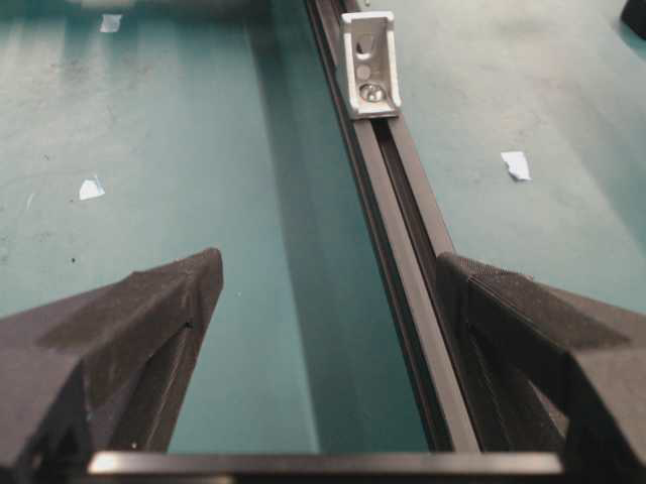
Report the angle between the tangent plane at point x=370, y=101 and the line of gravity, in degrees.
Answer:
86
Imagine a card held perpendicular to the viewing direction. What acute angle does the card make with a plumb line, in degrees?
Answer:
49
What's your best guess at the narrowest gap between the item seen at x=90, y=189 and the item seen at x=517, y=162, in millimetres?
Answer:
169
